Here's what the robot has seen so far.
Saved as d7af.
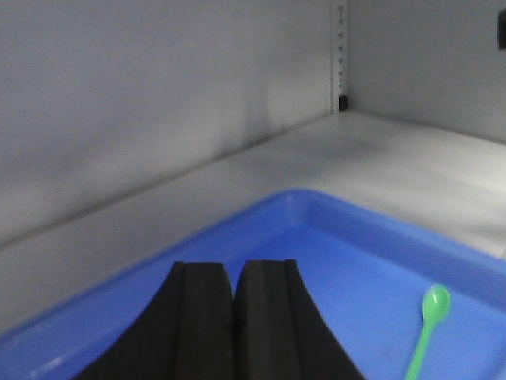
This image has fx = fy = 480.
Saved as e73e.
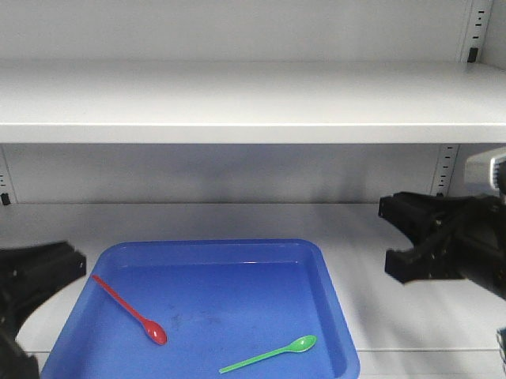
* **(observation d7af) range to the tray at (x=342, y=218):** 17 inches
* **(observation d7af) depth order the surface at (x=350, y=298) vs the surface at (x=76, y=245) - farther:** The surface at (x=76, y=245)
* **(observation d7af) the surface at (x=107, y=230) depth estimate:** 20 inches
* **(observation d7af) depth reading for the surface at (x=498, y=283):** 14 inches
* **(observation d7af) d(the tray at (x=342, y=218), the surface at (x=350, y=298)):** 3 inches
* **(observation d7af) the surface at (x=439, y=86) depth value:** 26 inches
